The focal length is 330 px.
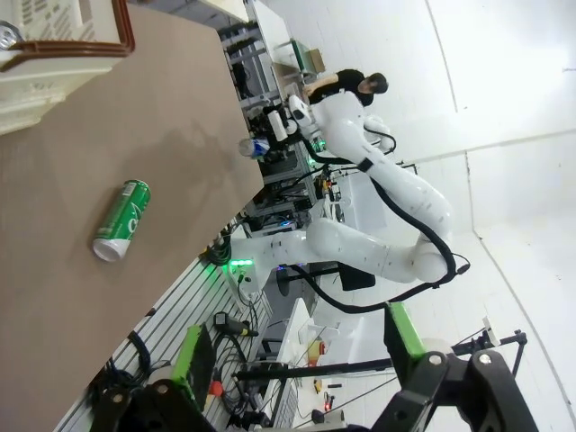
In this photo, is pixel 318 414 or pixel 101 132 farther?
pixel 318 414

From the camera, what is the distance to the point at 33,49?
0.173 metres

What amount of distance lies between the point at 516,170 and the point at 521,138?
46.0 cm

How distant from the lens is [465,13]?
119.00 inches

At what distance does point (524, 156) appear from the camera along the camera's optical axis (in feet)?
11.602

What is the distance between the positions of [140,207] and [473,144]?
14.227ft

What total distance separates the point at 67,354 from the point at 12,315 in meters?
0.103

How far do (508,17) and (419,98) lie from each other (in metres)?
1.787

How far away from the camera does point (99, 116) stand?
51.7 centimetres

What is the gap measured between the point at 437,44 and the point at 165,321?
13.759ft

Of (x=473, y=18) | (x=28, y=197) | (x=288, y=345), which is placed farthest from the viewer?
(x=473, y=18)

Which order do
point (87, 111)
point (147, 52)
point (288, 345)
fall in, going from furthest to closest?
point (288, 345) → point (147, 52) → point (87, 111)

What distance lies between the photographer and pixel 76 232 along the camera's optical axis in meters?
0.433

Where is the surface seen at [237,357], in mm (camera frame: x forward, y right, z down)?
(959, -142, 423)

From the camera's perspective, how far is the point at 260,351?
1.166m

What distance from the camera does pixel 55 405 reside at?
0.293m

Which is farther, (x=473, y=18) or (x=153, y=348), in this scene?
(x=473, y=18)

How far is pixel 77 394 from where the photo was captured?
33.6 centimetres

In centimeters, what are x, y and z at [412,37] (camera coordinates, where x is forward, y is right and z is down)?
(336.0, 161.1, -229.4)

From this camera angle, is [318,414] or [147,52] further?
[318,414]

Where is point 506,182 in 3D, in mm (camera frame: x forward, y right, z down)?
(3739, 3084, -561)

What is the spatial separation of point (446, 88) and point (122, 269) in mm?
4203

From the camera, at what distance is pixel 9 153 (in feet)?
1.031
